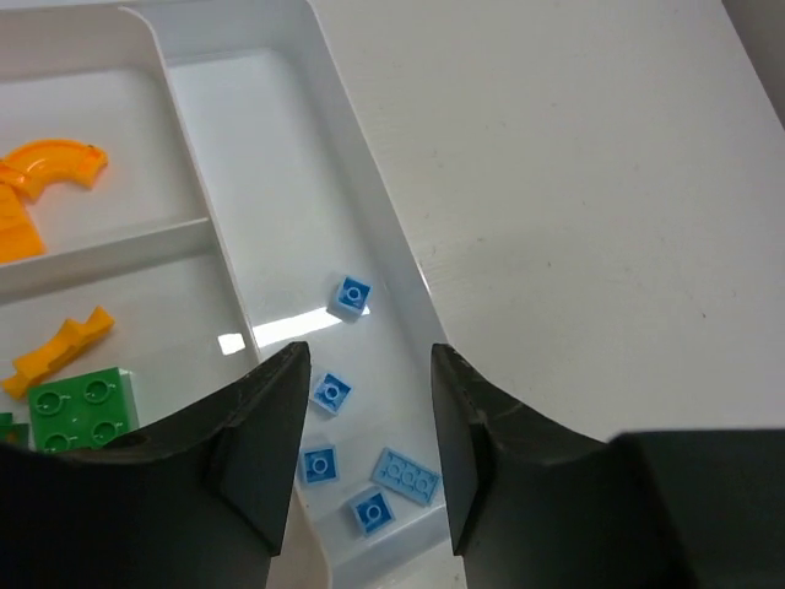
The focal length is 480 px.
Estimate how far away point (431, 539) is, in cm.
23.3
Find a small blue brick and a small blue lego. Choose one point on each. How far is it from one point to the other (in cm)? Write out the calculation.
Small blue brick: pixel (396, 471), depth ~ 23.0 cm
Small blue lego: pixel (317, 460), depth ~ 21.2 cm
Gap across the image ~ 3.7 cm
Depth gap = 23.0 - 21.2 = 1.8 cm
Total distance = sqrt(gap across the image**2 + depth gap**2) = sqrt(3.7**2 + 1.8**2) = 4.1 cm
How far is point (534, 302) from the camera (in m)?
0.284
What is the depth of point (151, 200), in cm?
22.4
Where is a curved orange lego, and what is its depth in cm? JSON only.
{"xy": [75, 336], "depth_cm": 18.4}
